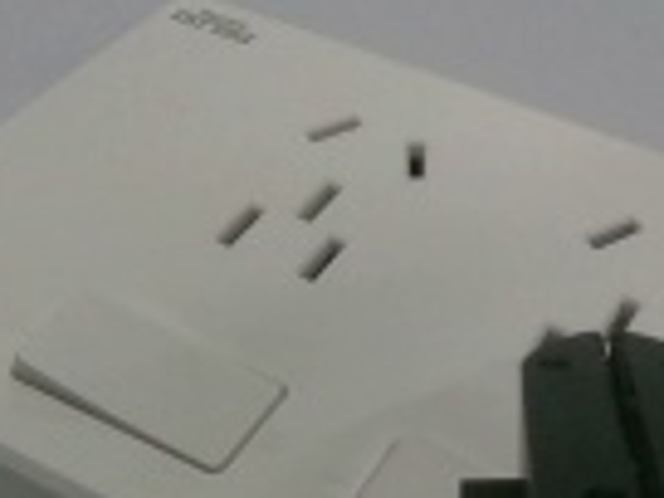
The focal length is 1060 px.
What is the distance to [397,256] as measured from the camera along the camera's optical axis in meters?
0.14

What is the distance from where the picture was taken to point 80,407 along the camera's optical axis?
12.3 cm

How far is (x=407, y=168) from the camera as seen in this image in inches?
5.98

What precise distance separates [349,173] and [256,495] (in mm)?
54

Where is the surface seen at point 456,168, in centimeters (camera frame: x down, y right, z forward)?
(-1.1, 1.8, 15.1)

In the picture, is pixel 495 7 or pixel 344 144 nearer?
pixel 344 144

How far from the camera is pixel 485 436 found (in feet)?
0.38

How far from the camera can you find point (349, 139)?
0.514ft

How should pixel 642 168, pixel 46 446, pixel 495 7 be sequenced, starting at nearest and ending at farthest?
pixel 46 446, pixel 642 168, pixel 495 7

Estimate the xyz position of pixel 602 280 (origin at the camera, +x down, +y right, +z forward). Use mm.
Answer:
(4, 35, 133)

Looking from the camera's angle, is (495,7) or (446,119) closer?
(446,119)

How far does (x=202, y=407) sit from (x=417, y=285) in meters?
0.03

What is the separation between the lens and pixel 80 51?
8.69 inches

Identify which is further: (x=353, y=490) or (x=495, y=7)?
(x=495, y=7)

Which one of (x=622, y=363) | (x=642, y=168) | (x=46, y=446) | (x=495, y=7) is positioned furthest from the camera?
(x=495, y=7)

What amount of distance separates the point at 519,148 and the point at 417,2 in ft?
0.28

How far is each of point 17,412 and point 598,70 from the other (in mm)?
133

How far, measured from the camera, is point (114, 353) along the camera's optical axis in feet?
0.42

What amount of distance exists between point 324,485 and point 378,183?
0.05 metres

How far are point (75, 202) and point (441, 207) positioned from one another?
4.9 cm

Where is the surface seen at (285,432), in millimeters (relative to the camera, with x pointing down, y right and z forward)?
(21, -5, 119)

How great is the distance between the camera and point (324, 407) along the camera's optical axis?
0.12m

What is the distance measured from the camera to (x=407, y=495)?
0.11 meters
